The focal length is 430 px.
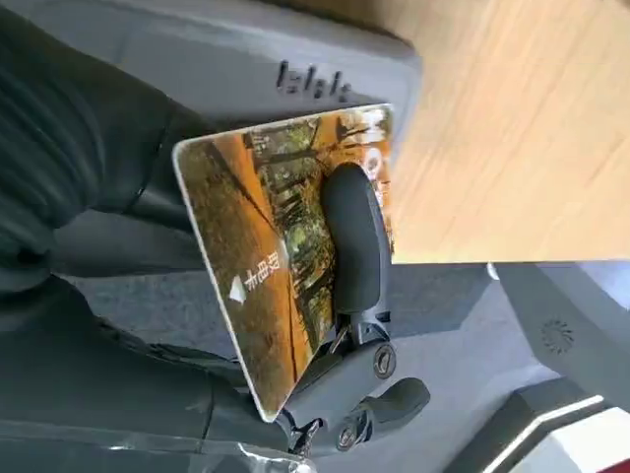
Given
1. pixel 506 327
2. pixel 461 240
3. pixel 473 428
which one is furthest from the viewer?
pixel 473 428

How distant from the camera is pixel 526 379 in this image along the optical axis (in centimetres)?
283.2

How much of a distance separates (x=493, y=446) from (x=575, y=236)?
10.819ft

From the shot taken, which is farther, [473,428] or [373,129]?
[473,428]

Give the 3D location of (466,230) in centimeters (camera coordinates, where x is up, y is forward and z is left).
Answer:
(0.4, 24.5, -8.9)

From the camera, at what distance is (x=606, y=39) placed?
19.5 centimetres

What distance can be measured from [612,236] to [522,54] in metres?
0.206

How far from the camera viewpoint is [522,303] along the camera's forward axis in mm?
1177

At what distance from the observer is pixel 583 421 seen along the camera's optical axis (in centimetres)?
281.3

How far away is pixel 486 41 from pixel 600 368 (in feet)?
3.563

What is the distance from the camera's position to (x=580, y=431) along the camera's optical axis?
9.032ft

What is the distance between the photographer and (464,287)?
5.801 feet

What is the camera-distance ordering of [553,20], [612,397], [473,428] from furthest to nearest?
1. [473,428]
2. [612,397]
3. [553,20]

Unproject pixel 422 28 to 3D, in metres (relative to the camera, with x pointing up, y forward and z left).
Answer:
(0.081, 0.162, -0.042)

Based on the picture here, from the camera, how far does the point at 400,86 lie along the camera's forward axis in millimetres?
144

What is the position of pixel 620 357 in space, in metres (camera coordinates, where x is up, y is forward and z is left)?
(-0.282, 0.925, -0.712)

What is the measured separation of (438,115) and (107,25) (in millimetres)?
134

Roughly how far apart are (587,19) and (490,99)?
0.182ft

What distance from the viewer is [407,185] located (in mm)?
208

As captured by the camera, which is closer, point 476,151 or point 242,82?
point 242,82

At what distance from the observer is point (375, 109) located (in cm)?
14.5

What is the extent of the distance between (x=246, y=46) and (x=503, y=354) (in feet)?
8.651
